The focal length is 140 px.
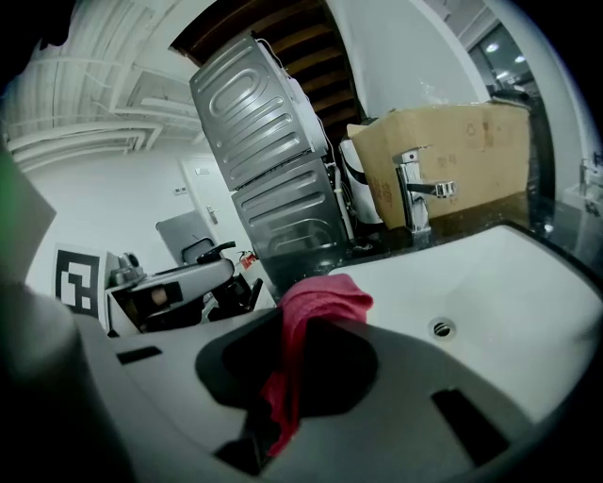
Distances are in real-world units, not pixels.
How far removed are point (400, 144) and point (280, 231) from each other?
58.7cm

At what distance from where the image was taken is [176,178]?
64.56 inches

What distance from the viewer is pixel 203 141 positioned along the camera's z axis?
2015mm

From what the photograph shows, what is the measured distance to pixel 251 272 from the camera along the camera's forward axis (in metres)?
0.433

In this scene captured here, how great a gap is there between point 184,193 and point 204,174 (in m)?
0.595

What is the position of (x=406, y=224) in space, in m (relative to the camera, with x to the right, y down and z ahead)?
(0.269, -0.037, 0.287)

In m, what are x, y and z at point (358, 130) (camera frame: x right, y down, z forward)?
(0.313, -0.533, 0.555)

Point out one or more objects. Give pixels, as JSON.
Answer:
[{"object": "cloth", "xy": [316, 297]}]

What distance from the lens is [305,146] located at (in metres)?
0.512

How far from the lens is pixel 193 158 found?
1915mm

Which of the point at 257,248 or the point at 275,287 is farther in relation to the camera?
the point at 257,248

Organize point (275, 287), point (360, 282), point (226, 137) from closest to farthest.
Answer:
1. point (360, 282)
2. point (275, 287)
3. point (226, 137)

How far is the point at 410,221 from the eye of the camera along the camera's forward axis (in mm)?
264

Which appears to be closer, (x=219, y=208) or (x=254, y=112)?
(x=254, y=112)

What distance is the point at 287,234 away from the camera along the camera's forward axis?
0.701 meters

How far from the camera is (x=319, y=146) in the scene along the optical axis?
548 mm

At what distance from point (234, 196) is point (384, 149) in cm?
68.6

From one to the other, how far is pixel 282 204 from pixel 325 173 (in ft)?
0.774
